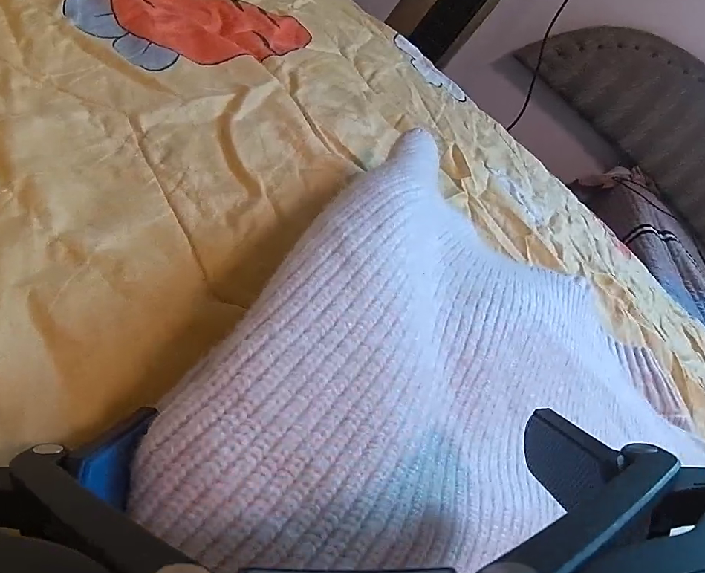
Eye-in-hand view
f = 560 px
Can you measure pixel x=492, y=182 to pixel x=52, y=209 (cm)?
34cm
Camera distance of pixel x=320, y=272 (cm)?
16cm
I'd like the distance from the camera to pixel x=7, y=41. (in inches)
8in
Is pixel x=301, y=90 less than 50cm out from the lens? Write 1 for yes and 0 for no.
1
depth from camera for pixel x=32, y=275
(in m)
0.15m
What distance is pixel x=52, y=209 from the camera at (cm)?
17cm
